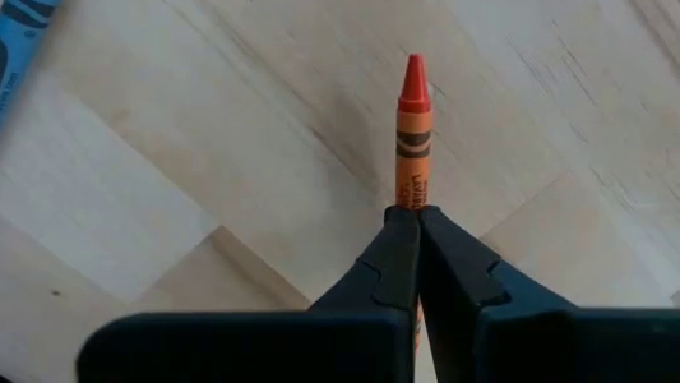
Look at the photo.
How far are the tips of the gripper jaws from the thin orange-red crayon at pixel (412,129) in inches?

1.1

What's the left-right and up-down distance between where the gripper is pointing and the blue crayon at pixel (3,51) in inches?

left: 3.9; up: 1.7

